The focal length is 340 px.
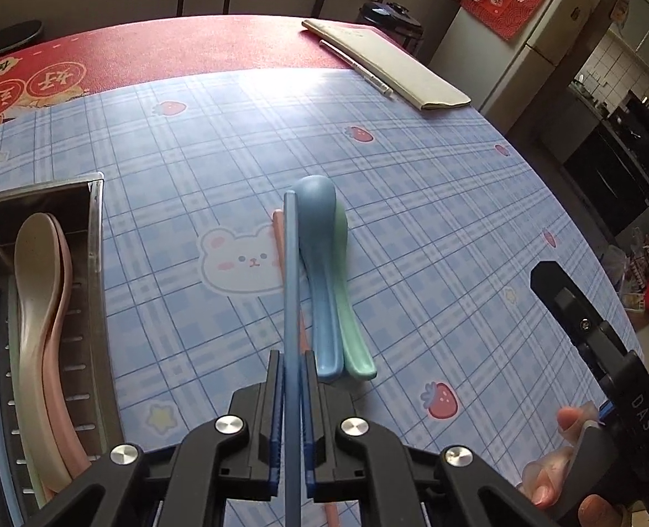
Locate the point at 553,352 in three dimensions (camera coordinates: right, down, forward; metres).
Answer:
(0.218, 0.081, 0.261)

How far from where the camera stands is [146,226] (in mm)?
192

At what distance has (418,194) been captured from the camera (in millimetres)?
300

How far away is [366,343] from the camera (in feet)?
0.66

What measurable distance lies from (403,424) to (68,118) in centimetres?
35.1

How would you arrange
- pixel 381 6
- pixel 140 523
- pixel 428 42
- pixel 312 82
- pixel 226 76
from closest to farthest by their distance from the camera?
pixel 140 523 → pixel 226 76 → pixel 312 82 → pixel 381 6 → pixel 428 42

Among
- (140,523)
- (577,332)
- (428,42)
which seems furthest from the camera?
(428,42)

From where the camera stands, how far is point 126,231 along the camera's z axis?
18.5 cm

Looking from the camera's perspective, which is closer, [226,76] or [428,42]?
[226,76]

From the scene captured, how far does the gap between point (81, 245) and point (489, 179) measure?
0.42 metres

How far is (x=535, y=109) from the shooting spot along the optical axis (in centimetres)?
171.3

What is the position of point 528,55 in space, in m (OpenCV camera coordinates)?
(1.013, -0.996, 1.198)

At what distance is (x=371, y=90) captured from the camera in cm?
39.1

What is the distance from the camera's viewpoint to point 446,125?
1.354 feet

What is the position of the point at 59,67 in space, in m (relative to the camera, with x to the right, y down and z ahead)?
(-0.290, -0.228, 0.249)

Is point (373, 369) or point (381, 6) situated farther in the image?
point (381, 6)

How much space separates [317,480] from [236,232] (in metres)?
0.17

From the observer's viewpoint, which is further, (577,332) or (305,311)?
(305,311)

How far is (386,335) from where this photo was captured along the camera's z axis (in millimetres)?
210

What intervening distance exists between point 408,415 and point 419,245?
133 mm

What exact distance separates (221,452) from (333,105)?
1.141 ft

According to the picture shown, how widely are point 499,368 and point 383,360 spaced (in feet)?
0.35

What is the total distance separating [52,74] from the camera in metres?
0.24
